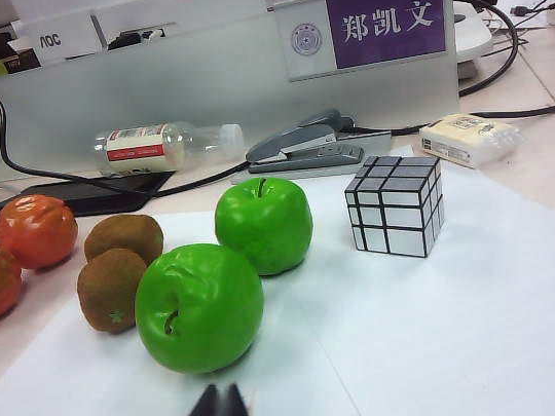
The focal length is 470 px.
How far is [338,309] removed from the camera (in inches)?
12.90

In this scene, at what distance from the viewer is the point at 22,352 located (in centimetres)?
37.2

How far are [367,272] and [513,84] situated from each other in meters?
0.403

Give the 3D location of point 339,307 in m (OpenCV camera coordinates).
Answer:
(0.044, 0.070, 0.329)

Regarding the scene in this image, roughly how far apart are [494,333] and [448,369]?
38mm

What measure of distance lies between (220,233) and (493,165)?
0.270 m

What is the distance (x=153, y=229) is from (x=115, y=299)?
0.092 meters

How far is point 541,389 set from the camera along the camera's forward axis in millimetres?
242

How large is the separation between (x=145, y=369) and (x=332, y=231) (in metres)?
0.191

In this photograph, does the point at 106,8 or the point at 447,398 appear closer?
the point at 447,398

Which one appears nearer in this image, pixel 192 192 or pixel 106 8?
pixel 192 192

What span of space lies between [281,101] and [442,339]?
1.275ft

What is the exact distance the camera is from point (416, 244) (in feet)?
1.148

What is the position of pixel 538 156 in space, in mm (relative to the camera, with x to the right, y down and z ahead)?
(241, -48, 442)

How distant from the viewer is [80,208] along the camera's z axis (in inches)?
23.47

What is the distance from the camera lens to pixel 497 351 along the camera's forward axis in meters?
0.268

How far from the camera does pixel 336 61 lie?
1.795 ft

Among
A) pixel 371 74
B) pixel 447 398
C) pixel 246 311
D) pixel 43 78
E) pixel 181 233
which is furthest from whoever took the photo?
pixel 43 78

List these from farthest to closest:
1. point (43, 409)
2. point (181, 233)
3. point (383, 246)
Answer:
point (181, 233), point (383, 246), point (43, 409)

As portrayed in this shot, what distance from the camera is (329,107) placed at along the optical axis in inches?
22.89

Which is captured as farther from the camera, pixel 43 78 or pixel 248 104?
pixel 43 78

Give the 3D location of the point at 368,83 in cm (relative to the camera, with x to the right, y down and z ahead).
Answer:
(10.7, -14.6, 55.3)

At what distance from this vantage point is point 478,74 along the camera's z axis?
0.674 metres
